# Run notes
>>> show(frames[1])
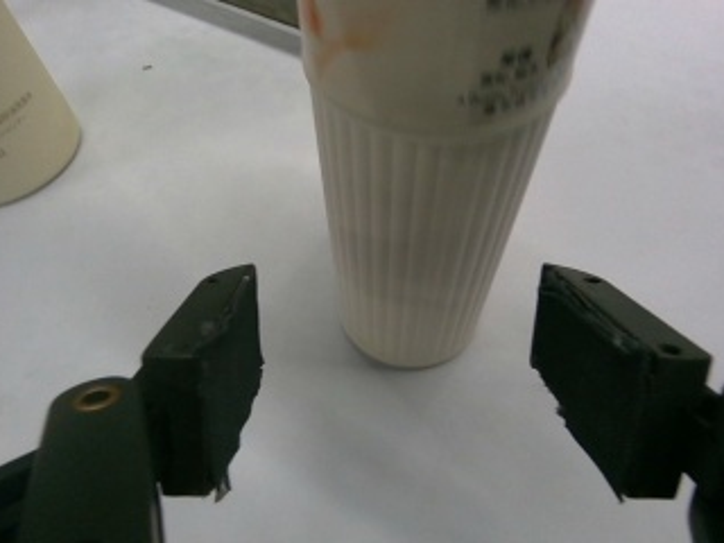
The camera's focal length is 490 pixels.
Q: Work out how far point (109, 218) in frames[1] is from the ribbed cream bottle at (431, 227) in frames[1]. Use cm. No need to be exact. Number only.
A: 18
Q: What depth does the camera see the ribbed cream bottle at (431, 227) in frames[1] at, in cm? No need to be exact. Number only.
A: 12
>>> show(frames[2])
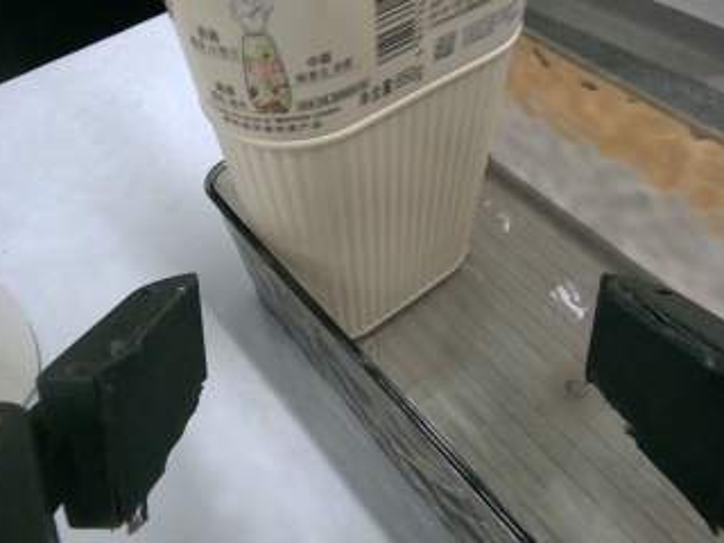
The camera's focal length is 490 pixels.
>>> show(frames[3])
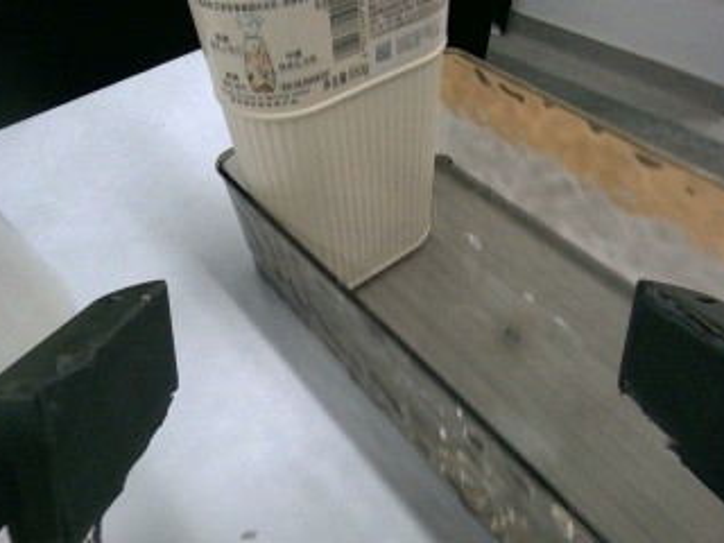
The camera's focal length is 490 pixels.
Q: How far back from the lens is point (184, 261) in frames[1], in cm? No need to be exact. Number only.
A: 22
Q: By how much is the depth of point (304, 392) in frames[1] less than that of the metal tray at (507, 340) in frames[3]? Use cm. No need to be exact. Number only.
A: 6
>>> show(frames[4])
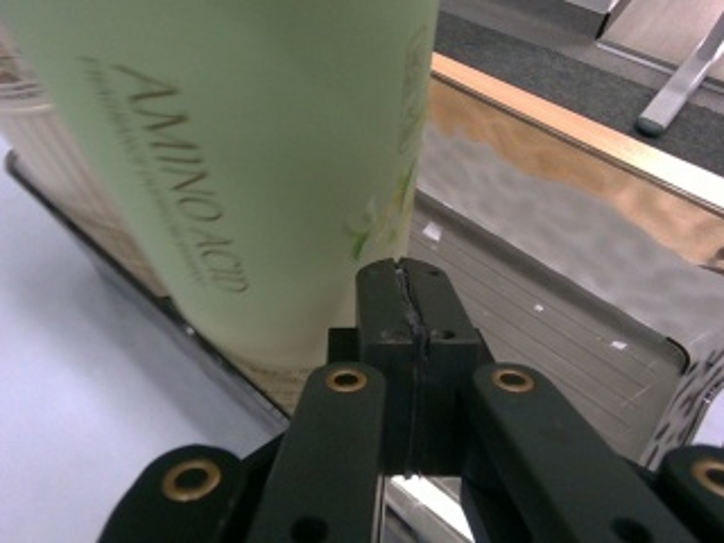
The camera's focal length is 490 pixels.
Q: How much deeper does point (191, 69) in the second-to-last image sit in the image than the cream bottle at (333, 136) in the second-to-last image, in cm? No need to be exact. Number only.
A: 25
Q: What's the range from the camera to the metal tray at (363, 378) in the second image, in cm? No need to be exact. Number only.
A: 14
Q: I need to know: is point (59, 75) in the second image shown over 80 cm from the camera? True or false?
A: False
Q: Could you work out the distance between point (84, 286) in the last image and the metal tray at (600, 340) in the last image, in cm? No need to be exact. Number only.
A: 25
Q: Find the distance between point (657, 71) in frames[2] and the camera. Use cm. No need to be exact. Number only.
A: 131
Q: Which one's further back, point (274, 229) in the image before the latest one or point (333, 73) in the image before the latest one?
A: point (274, 229) in the image before the latest one
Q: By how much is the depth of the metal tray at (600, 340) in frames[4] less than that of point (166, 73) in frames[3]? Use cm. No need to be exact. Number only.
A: 20
